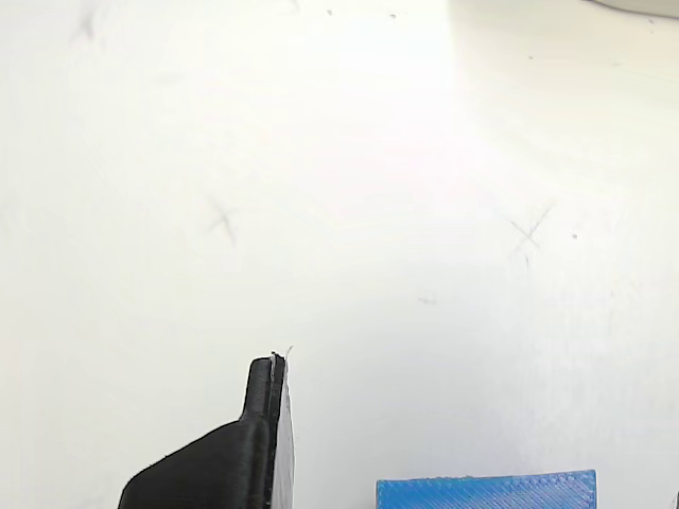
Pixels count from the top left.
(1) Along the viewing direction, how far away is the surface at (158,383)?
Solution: Roughly 21.5 centimeters.
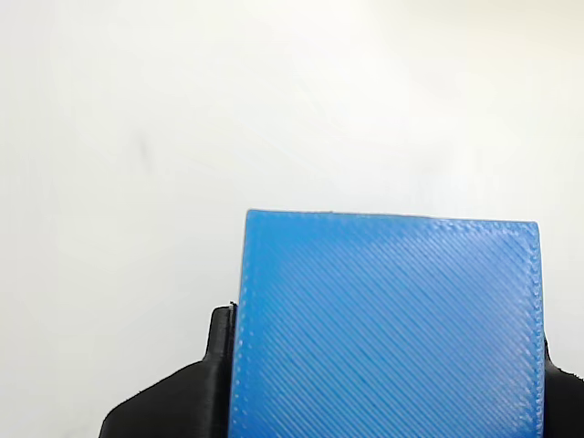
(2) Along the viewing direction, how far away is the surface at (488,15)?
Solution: Roughly 20.5 centimeters.
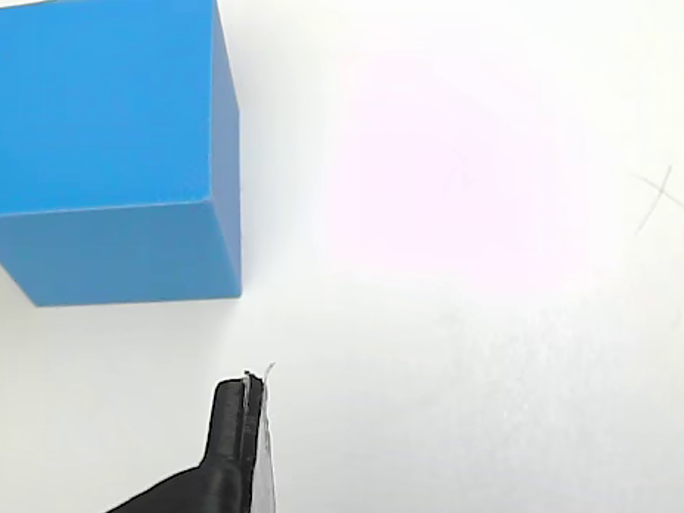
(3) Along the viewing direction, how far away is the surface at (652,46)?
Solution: Roughly 24.8 centimeters.
